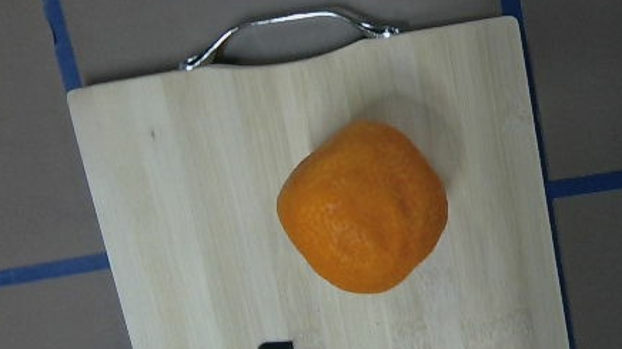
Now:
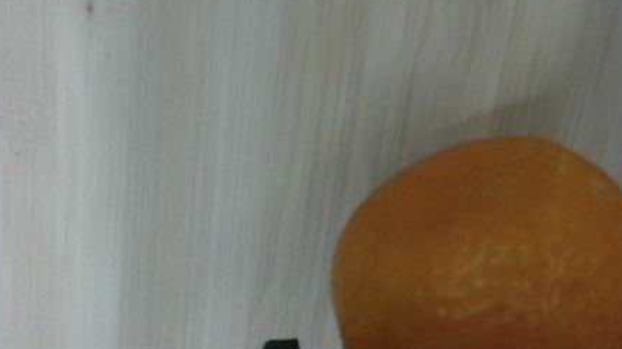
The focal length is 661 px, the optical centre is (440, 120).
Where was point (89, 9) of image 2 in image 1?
[152, 135]
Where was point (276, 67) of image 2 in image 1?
[243, 133]
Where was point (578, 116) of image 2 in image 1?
[392, 107]
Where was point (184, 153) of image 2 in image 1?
[215, 190]
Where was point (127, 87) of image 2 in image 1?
[179, 166]
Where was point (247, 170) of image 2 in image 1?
[246, 189]
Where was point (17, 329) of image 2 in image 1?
[161, 316]
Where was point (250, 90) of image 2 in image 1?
[235, 148]
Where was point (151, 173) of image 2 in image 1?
[203, 206]
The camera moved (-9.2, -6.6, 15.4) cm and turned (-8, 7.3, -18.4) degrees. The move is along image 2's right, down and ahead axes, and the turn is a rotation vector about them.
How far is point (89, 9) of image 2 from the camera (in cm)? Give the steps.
Same point in image 1: (152, 135)
Lens distortion: small
Corrected for the turn = (152, 135) rotated by (8, -7.3, 18.4) degrees = (67, -72)
Shift in y = -72 - 9 = -81 px
Pixels from centre = -72 - 120 = -192 px
Depth = (focal length × move down - pixels from centre × move ahead) / shift = (661 × (-6.6) - (-192) × 15.4) / (-81) = (-4362.6 - (-2956.8)) / (-81) = -1405.8 / (-81) = 17.4 cm
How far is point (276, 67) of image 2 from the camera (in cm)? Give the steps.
Same point in image 1: (243, 133)
Lens distortion: small
Corrected for the turn = (243, 133) rotated by (8, -7.3, 18.4) degrees = (167, -41)
Shift in x = 167 - 276 = -109 px
Pixels from centre = 167 - 440 = -273 px
Depth = (focal length × move right - pixels from centre × move ahead) / shift = (661 × (-9.2) - (-273) × 15.4) / (-109) = (-6081.2 - (-4204.2)) / (-109) = -1877 / (-109) = 17.2 cm
